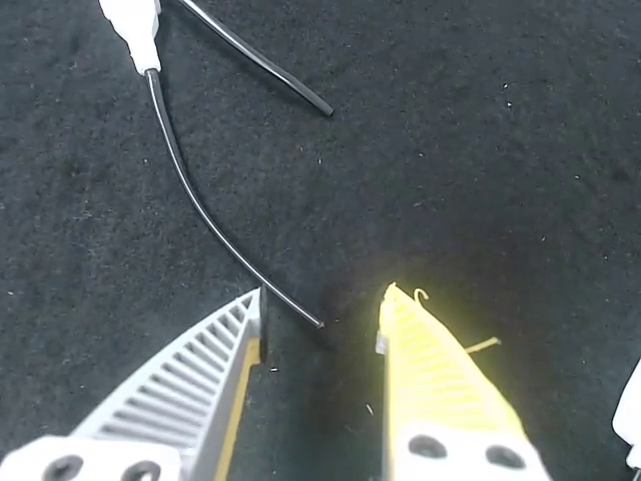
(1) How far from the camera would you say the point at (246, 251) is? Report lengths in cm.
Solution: 17.0 centimeters.
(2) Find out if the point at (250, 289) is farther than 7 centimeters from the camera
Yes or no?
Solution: yes
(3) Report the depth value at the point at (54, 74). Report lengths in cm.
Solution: Its depth is about 18.3 centimeters.
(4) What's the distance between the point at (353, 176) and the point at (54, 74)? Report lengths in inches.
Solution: Roughly 5.0 inches.
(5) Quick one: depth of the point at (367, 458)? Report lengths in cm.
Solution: 15.3 centimeters.
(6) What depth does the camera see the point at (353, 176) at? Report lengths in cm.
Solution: Estimated at 18.7 centimeters.
